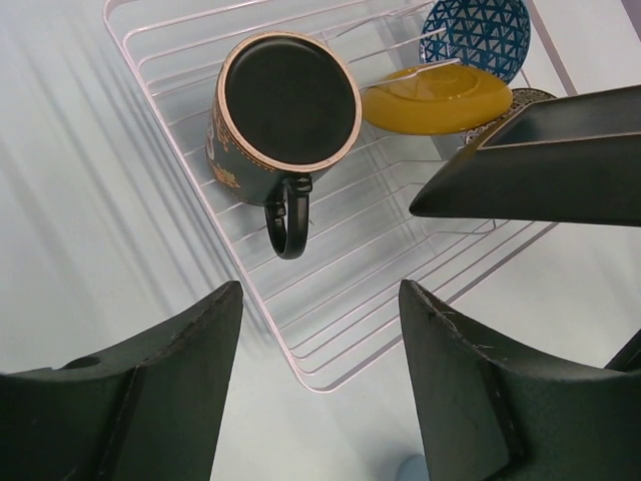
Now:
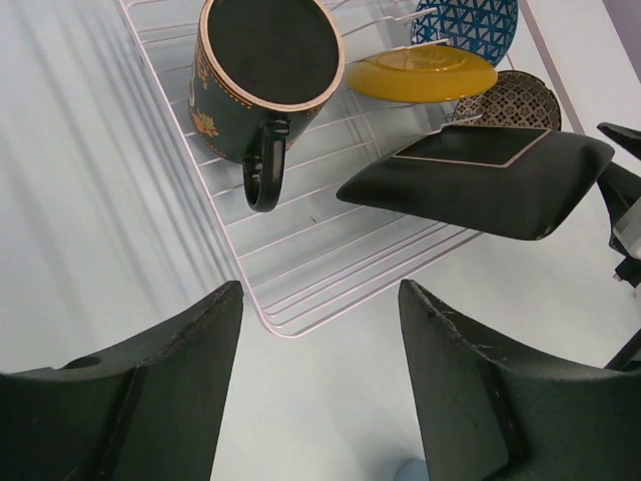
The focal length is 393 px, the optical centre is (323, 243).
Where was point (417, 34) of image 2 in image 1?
[425, 50]
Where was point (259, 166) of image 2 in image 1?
[282, 213]
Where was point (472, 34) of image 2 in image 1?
[482, 46]
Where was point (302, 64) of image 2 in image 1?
[319, 118]
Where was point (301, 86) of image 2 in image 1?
[321, 143]
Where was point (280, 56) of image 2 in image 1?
[297, 113]
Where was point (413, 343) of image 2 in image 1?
on the gripper
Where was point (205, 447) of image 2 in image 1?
on the gripper
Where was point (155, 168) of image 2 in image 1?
[179, 218]
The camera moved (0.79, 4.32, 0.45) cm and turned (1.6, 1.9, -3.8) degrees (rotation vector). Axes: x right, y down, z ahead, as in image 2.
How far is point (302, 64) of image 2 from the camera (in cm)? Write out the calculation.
Same point in image 1: (319, 118)
Lens distortion: small
Without the rotation = (319, 118) rotated by (-1.6, -1.9, 3.8) degrees = (314, 129)
Parallax in y = 129 - 64 = 65 px
Pixels from centre = 129 - 243 = -114 px
Depth = (focal length * move down - pixels from centre * move ahead) / parallax = (393 * 4.32 - (-114) * 0.45) / 65 = (1697.76 - (-51.3)) / 65 = 1749.06 / 65 = 26.9 cm
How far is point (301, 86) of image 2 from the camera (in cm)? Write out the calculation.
Same point in image 1: (321, 143)
Lens distortion: small
Without the rotation = (321, 143) rotated by (-1.6, -1.9, 3.8) degrees = (314, 154)
Parallax in y = 154 - 86 = 68 px
Pixels from centre = 154 - 243 = -89 px
Depth = (focal length * move down - pixels from centre * move ahead) / parallax = (393 * 4.32 - (-89) * 0.45) / 68 = (1697.76 - (-40.05)) / 68 = 1737.81 / 68 = 25.6 cm
